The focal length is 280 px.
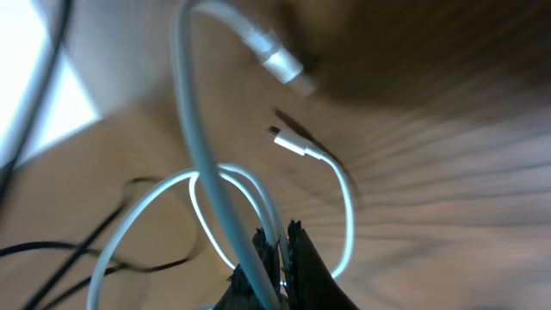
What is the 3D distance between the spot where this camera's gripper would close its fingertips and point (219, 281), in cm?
82.9

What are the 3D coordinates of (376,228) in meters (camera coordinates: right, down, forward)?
(0.055, 0.040, 0.148)

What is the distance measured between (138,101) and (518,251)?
37.9 cm

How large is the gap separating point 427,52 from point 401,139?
3.4 cm

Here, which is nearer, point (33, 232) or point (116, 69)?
point (116, 69)

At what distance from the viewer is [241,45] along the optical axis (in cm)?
13.7

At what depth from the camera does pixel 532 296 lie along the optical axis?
103mm

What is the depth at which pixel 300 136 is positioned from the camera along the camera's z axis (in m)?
0.15

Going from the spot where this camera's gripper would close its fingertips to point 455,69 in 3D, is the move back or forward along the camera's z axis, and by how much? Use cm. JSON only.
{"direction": "back", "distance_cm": 1.9}

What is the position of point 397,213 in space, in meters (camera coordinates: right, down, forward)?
(0.058, 0.028, 0.129)

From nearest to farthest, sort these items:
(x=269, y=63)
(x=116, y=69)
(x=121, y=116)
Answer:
(x=269, y=63), (x=116, y=69), (x=121, y=116)

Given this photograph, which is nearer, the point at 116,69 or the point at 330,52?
the point at 330,52

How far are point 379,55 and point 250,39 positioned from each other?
62 millimetres

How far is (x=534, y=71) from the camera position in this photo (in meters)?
0.07

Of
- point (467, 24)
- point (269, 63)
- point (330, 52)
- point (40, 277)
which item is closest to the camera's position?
point (467, 24)

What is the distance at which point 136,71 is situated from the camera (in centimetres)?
28.3

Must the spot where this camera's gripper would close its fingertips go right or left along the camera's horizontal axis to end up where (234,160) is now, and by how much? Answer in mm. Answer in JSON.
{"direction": "left", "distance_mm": 32}

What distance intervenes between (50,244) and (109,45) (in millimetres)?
681

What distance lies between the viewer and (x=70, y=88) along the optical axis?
656 mm

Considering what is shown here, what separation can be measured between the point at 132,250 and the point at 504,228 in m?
0.84

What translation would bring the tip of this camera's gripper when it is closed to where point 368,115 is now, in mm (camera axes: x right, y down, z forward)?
(37, -49, 12)

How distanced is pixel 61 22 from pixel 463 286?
537 millimetres

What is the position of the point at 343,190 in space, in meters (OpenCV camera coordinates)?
(0.037, 0.019, 0.147)

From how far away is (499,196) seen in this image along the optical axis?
89 mm

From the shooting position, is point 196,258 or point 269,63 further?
point 196,258

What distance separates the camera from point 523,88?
0.223ft

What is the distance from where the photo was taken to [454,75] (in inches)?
3.04
